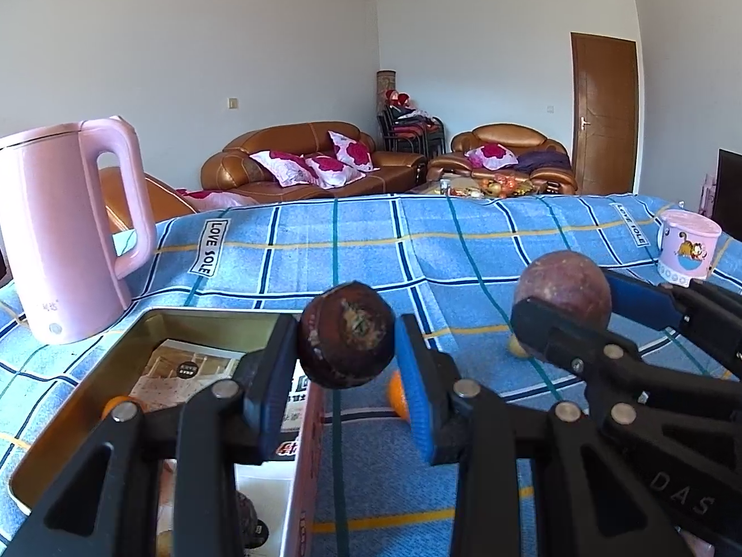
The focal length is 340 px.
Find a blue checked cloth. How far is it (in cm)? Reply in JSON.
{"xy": [444, 261], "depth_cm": 37.2}
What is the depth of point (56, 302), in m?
0.243
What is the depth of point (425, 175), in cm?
352.6
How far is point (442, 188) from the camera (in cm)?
185.6
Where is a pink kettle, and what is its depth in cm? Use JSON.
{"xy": [68, 269], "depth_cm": 25.3}
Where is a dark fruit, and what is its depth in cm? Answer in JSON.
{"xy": [345, 340], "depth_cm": 11.2}
